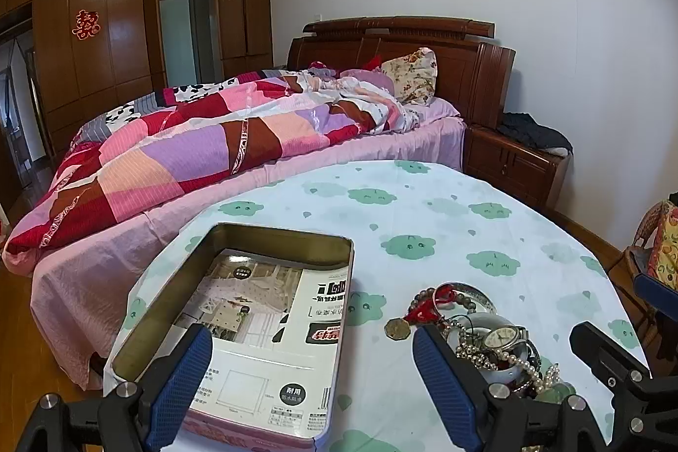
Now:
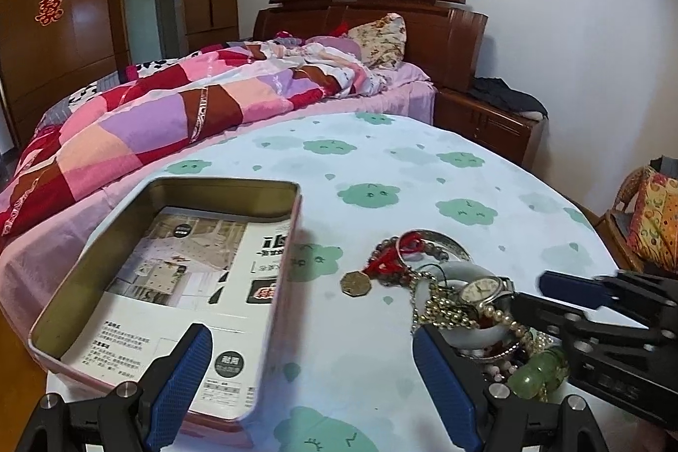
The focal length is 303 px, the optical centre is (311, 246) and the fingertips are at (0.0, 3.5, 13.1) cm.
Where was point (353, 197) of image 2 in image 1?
[395, 248]
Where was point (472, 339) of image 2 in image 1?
[491, 378]
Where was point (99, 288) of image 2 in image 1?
[167, 322]
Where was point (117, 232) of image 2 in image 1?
[186, 272]
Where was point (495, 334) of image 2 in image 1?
[511, 374]
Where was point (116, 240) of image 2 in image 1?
[184, 279]
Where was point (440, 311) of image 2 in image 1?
[467, 356]
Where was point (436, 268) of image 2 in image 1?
[465, 319]
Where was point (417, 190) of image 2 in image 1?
[451, 242]
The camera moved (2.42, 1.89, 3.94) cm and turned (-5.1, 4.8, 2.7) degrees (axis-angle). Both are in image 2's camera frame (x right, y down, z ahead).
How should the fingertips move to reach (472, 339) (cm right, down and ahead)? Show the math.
In image 1: (491, 378)
Lens distortion: too large to triangulate
Estimated depth: about 15.7 cm
Right of the camera: about 9.6 cm
Down from the camera: about 5.6 cm
From the fingertips = (right, down, depth) - fingertips = (9.6, 5.6, 15.7) - (0.0, 3.5, 13.1) = (9.6, 2.1, 2.6) cm
Between the fingers? no
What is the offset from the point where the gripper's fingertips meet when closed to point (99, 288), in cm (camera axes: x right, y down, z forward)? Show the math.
In image 1: (167, 322)
Lens distortion: too large to triangulate
Estimated depth: about 19.6 cm
Right of the camera: about -16.8 cm
Down from the camera: about 3.4 cm
From the fingertips = (right, down, depth) - fingertips = (-16.8, 3.4, 19.6) - (0.0, 3.5, 13.1) = (-16.8, -0.1, 6.5) cm
Between the fingers? no
